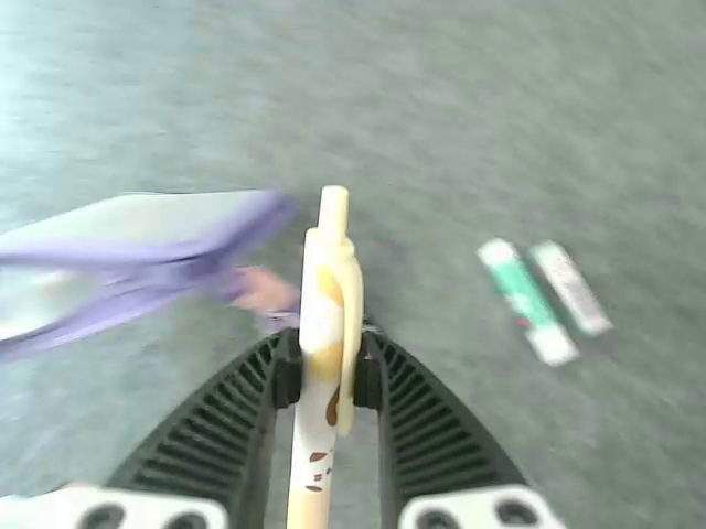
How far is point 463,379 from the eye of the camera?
31.8 cm

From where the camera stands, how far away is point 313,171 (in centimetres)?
36.7

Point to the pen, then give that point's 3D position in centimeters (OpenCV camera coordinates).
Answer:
[327, 320], at (-0.9, 1.3, 12.0)

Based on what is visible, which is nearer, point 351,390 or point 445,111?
point 351,390

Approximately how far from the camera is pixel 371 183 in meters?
0.359

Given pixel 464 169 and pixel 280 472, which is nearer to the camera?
pixel 280 472

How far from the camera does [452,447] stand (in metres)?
0.090

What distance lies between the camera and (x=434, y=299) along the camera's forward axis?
0.333m

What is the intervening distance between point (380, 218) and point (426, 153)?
0.195 feet

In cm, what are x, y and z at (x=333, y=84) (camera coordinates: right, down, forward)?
(-2.3, -13.9, 38.4)

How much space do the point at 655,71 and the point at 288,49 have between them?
0.896ft

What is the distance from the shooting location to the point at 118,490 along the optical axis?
0.076 metres

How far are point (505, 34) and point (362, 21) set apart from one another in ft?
0.365

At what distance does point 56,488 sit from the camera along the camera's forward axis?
13.09 inches

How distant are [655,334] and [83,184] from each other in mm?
419

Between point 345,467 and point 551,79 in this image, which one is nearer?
point 345,467

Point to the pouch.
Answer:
(122, 259)

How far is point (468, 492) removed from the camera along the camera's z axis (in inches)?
3.18

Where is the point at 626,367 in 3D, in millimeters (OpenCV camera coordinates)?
(162, 63, 309)
